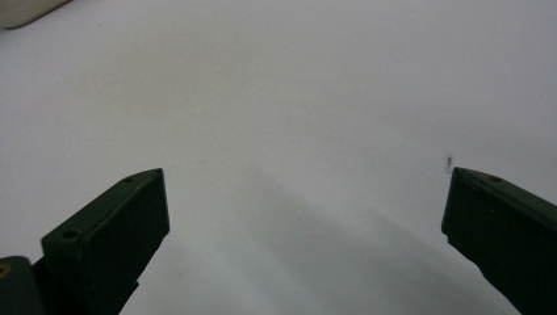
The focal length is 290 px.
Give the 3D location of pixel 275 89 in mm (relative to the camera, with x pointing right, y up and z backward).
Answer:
(-2, 44, -187)

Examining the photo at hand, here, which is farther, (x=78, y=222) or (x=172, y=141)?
(x=172, y=141)

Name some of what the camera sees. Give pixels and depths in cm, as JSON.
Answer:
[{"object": "bare white table", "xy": [296, 92], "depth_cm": 18.1}]

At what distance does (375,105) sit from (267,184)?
7.6 centimetres

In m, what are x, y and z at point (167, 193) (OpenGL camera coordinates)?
(-0.060, -0.020, -0.155)

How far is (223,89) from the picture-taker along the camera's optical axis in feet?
0.646

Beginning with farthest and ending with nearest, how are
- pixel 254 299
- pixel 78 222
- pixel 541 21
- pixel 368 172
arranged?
pixel 541 21 > pixel 368 172 > pixel 254 299 > pixel 78 222

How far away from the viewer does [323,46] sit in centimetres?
20.3

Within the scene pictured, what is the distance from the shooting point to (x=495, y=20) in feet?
0.603

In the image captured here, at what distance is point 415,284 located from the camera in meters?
0.109

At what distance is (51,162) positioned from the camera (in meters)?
0.190

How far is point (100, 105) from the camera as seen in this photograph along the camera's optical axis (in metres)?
0.214

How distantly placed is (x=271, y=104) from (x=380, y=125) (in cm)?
6.7

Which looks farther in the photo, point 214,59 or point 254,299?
point 214,59

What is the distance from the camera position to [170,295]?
0.125 meters

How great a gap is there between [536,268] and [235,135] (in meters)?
0.141

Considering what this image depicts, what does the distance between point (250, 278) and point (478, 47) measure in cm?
18.7

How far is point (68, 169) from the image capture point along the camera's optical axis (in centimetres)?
18.2
